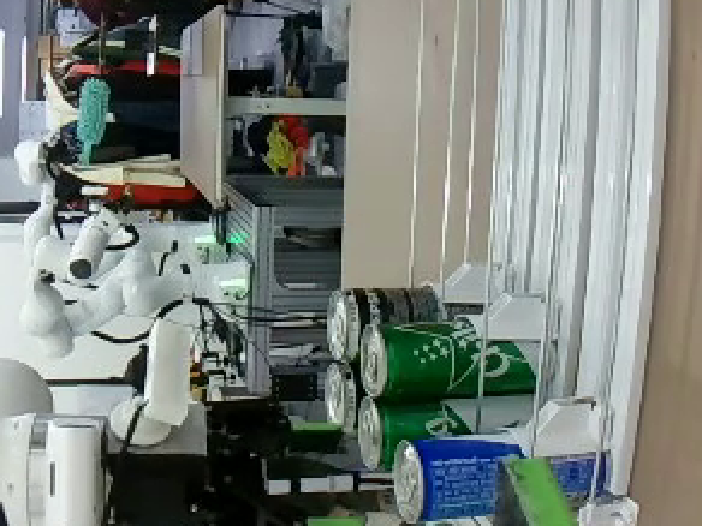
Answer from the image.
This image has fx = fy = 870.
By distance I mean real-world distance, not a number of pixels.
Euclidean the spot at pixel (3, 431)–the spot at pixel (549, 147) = 0.427 m.
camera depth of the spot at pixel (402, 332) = 0.582 m.
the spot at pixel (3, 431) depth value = 0.524 m.
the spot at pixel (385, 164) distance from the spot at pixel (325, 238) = 1.990 m.
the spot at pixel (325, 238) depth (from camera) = 3.000 m.
